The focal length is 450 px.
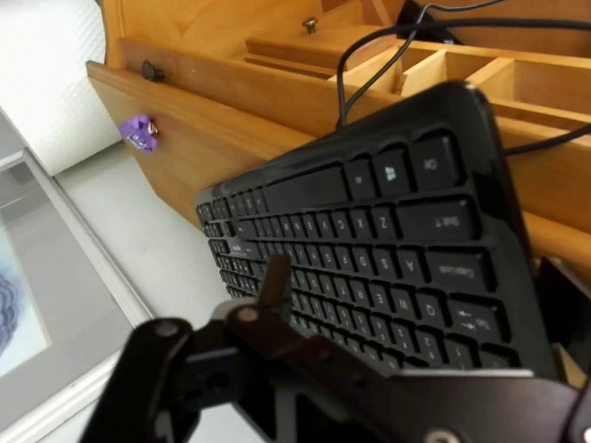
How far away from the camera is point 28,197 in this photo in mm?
905

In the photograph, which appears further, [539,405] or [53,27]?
[53,27]

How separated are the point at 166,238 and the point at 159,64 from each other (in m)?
0.27

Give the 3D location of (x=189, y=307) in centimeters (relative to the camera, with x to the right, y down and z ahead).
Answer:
(-13.0, 10.8, 57.2)

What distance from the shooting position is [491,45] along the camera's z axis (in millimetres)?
602

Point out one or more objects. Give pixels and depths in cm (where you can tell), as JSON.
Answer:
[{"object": "lampshade", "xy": [32, 67], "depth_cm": 75.6}, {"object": "keyboard", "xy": [359, 245]}]

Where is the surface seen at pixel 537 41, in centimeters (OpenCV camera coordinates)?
(30.4, -22.7, 55.0)

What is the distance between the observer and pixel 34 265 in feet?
2.39

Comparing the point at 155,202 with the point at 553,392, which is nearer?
the point at 553,392

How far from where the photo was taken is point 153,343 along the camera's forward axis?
10.4 centimetres

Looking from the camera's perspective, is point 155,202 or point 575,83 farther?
point 155,202

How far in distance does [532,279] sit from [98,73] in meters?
0.64

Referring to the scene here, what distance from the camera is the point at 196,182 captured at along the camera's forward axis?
1.713ft

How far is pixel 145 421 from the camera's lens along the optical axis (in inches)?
3.22

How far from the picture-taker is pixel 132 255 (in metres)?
0.69

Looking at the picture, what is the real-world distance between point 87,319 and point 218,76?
0.37 m

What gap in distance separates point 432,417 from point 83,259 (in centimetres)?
71.9

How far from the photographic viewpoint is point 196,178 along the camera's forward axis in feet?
1.68
